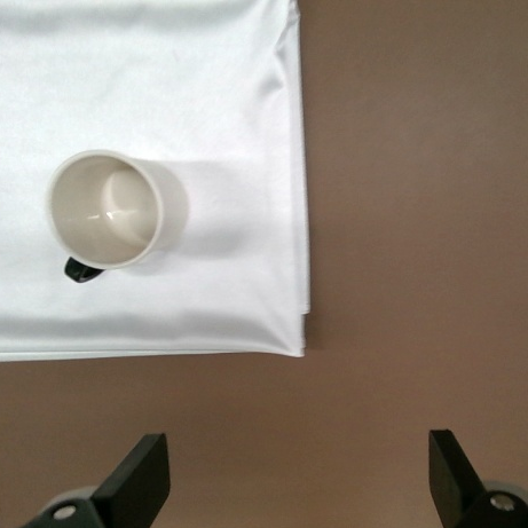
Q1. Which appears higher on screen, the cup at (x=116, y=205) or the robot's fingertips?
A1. The cup at (x=116, y=205) is higher in the image.

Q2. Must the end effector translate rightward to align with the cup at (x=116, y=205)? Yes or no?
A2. no

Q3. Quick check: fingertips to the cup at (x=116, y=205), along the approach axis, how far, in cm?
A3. The cup at (x=116, y=205): 28.4 centimeters.

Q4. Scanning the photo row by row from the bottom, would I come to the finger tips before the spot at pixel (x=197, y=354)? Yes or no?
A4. Yes.

